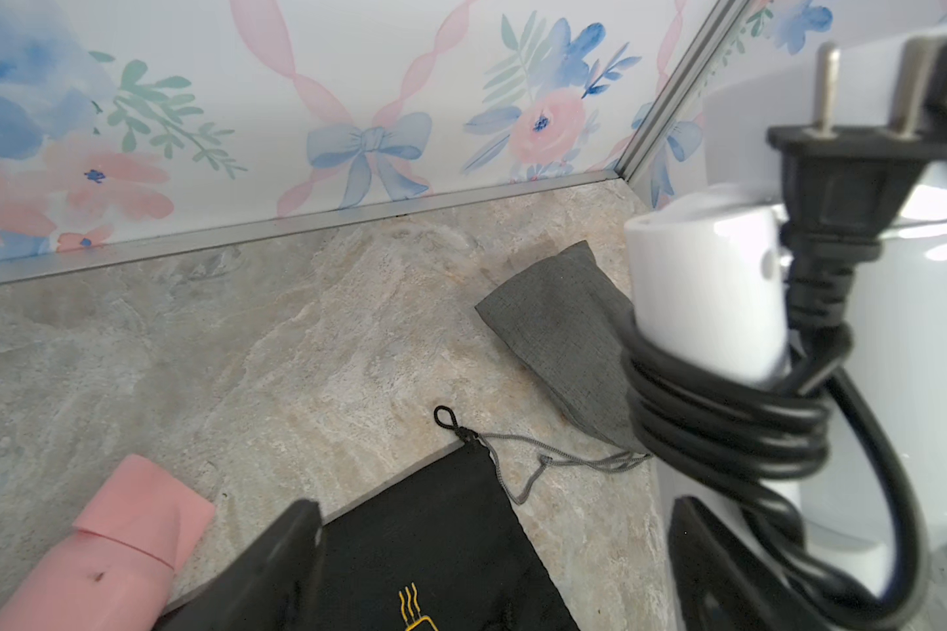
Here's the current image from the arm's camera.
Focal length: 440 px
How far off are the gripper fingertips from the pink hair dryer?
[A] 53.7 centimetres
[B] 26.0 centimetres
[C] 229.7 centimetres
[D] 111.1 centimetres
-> [B]
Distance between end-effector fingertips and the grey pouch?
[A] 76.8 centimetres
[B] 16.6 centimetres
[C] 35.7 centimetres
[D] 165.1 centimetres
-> [C]
